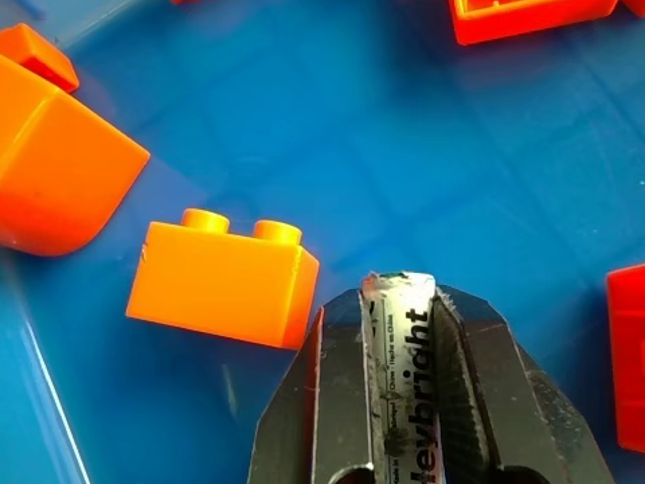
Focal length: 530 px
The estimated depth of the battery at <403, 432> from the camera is 3.6in.
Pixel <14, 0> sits 5.4in from the camera.
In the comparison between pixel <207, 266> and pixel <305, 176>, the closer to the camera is pixel <207, 266>.
